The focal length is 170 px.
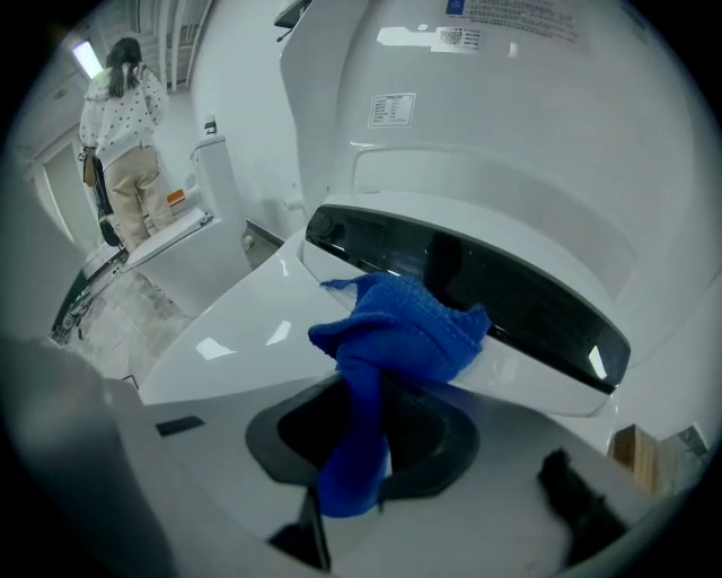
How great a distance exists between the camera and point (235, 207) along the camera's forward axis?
59.4 centimetres

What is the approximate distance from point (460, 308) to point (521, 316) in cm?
3.7

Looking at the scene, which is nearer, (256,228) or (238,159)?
(238,159)

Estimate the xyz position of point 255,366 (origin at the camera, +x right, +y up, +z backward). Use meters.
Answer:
(-0.086, -0.062, -0.116)

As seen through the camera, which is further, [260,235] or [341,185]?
[260,235]

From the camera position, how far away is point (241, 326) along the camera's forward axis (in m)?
0.132

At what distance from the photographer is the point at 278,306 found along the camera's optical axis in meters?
0.142

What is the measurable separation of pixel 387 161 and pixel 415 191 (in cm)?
4.4

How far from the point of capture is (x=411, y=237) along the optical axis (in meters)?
0.109

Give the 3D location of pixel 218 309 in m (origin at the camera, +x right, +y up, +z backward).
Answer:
(-0.146, -0.021, -0.140)

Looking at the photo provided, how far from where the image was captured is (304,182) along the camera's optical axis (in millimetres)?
177

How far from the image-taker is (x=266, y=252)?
109.2cm

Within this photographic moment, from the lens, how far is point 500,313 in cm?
8.1

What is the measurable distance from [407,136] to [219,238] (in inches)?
32.48

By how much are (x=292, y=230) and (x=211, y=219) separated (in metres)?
0.412

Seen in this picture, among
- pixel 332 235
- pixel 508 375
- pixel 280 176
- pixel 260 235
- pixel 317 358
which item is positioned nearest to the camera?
pixel 508 375

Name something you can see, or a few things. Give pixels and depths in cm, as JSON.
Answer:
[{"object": "blue cloth", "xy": [397, 326], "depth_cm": 9.8}, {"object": "dark panel", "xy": [485, 288], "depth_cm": 8.6}]

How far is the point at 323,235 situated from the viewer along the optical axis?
146 mm
